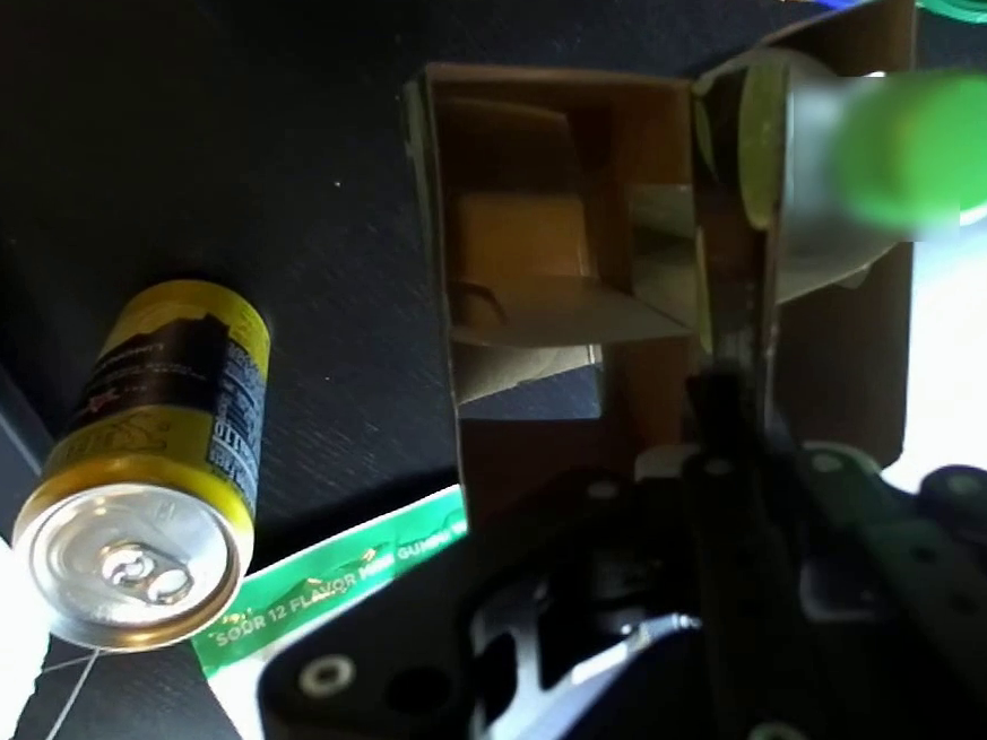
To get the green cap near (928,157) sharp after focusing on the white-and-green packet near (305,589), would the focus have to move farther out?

no

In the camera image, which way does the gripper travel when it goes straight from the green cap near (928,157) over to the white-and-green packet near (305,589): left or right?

left

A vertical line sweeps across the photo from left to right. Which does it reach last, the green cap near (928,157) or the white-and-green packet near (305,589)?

the green cap

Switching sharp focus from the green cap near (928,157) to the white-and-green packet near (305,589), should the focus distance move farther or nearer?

farther

